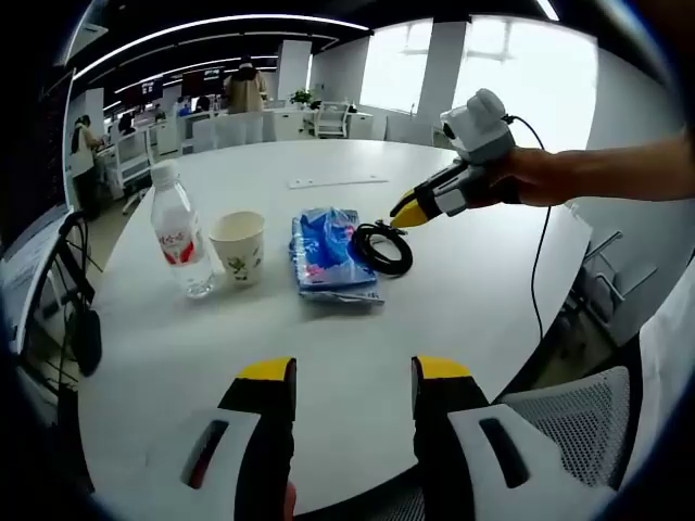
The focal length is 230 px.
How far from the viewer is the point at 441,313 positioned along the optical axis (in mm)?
288

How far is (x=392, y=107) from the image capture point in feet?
10.961

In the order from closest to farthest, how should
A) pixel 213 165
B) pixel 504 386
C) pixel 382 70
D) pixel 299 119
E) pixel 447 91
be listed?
pixel 504 386 → pixel 213 165 → pixel 447 91 → pixel 299 119 → pixel 382 70

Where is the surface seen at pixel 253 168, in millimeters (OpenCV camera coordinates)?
(-315, -283, 632)

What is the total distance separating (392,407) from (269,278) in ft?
0.729

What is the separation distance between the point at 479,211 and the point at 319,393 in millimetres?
630

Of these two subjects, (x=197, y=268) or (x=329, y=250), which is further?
(x=329, y=250)

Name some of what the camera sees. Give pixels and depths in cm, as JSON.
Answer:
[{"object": "paper cup", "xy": [238, 246], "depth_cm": 23.2}, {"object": "blue packet", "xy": [326, 248], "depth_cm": 30.6}]

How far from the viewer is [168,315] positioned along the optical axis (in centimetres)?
21.7

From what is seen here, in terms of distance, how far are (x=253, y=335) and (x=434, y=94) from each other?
3489 mm

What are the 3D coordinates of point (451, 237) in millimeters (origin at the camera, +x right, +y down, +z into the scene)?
(202, -45, 446)

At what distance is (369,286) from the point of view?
298 millimetres

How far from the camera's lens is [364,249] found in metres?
0.338

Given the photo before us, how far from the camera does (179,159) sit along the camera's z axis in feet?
2.430

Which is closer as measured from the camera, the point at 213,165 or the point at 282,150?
the point at 213,165

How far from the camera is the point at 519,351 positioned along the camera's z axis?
0.241 meters

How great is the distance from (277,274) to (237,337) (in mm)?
109

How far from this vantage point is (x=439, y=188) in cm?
24.5
